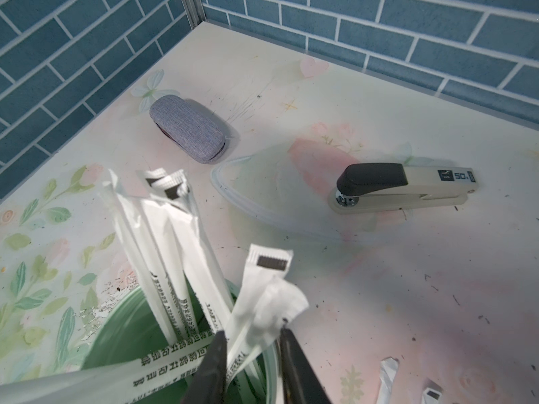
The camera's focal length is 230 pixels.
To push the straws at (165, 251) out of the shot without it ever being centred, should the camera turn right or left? Right.
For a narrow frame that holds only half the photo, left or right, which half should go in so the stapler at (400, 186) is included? Right.
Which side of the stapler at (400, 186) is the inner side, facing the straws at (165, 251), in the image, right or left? Left.
